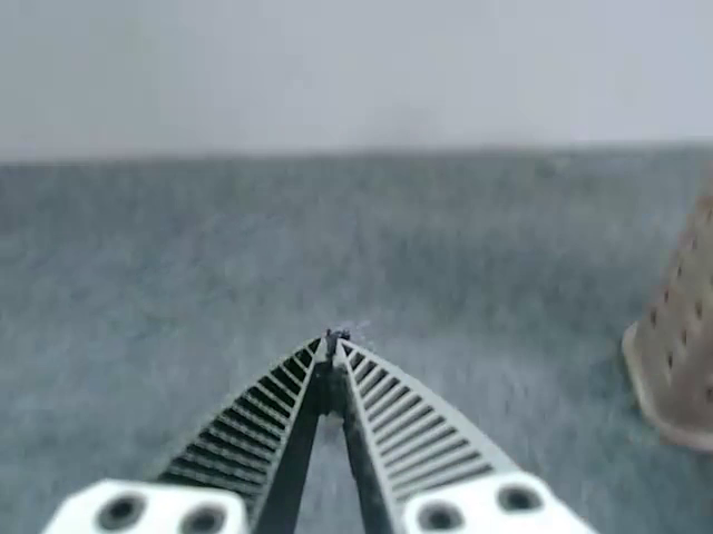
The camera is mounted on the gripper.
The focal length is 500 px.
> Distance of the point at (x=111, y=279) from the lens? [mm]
330
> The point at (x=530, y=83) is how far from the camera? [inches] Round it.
17
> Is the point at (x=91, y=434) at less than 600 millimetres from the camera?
Yes
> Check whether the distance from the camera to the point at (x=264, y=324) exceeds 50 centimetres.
No
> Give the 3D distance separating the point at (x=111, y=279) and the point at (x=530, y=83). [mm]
362
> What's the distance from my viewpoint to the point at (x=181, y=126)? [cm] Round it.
45
